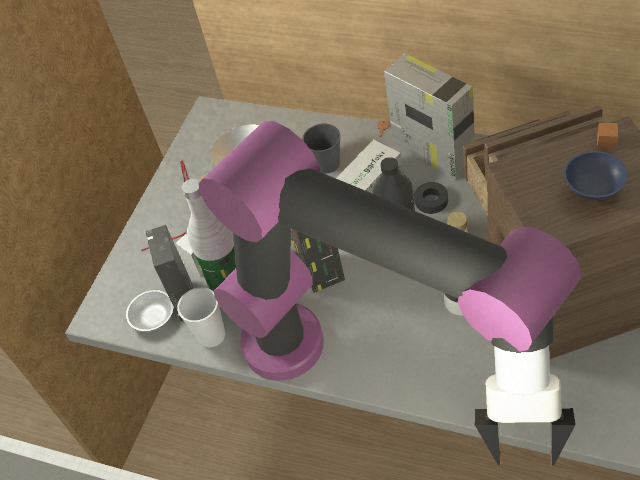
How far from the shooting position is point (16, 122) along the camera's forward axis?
5.759ft

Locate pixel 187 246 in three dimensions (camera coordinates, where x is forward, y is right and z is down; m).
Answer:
(1.707, -0.244, 0.012)

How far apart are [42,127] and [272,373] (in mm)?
702

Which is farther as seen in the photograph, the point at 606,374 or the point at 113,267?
the point at 113,267

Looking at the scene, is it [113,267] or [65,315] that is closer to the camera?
[113,267]

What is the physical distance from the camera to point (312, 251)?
159.8cm

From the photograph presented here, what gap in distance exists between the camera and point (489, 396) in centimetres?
123.4

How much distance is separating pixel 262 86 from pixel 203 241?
0.691 metres

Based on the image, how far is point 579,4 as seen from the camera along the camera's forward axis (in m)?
1.674

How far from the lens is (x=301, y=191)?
116.6 cm

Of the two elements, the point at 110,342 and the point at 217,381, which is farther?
the point at 217,381

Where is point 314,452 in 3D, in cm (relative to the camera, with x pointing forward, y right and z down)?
(233.7, -1.4, 53.6)

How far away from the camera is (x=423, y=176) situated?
5.965ft

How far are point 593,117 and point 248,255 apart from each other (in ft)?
1.962

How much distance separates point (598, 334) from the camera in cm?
151.9

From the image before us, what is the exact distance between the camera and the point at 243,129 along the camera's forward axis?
1.947m

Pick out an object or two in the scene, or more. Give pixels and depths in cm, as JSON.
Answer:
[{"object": "bottle", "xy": [208, 238], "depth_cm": 154.0}, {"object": "cup", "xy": [324, 146], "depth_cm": 187.5}]

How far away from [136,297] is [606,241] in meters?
0.850
